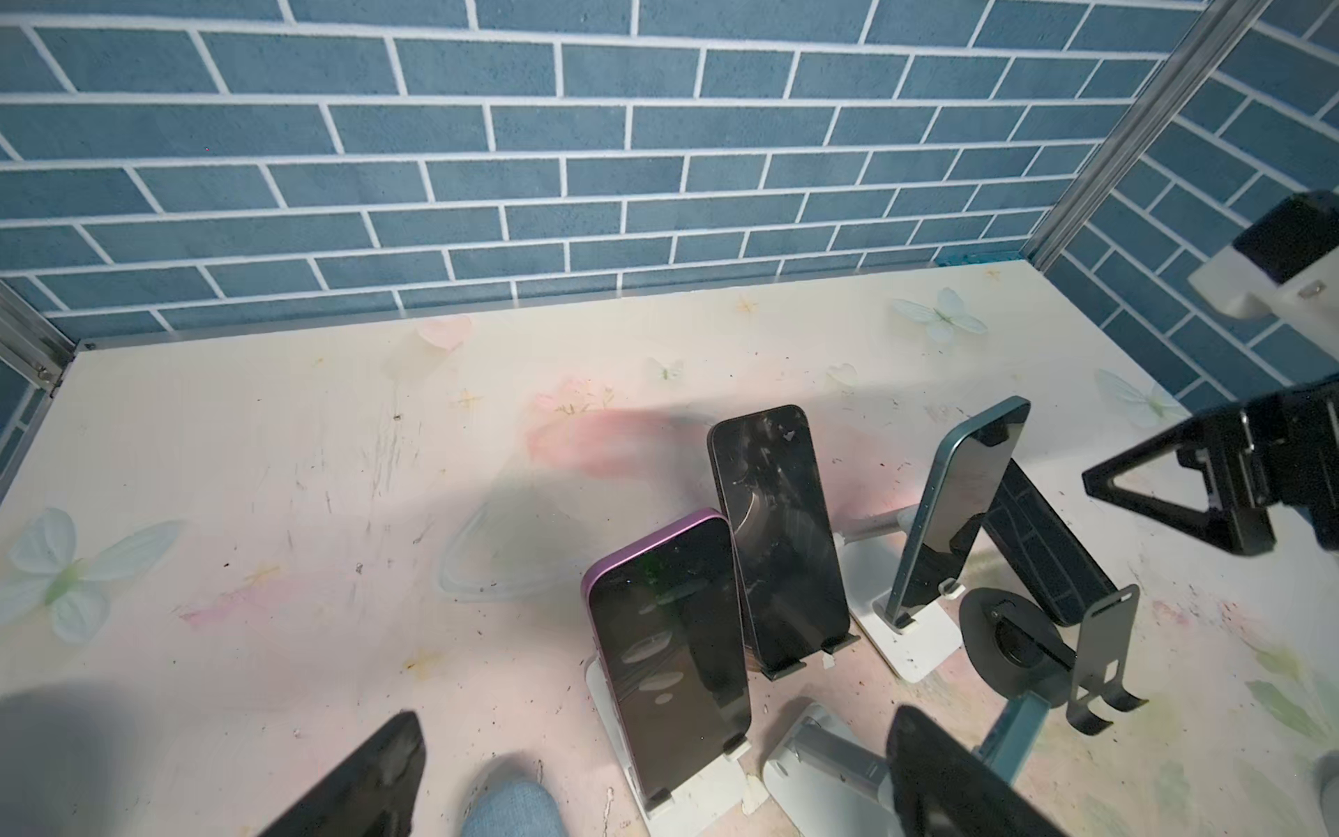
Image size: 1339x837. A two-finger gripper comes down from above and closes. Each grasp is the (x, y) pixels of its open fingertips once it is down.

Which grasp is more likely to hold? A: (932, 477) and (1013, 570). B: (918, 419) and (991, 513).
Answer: B

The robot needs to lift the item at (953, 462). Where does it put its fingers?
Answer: [[902, 431], [1061, 508]]

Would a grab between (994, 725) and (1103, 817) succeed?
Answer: No

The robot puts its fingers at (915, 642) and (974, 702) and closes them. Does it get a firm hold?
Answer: No

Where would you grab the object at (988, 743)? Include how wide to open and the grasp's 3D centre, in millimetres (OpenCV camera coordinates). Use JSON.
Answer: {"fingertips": [[939, 707], [1005, 772]], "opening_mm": 31, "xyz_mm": [137, 112, 200]}

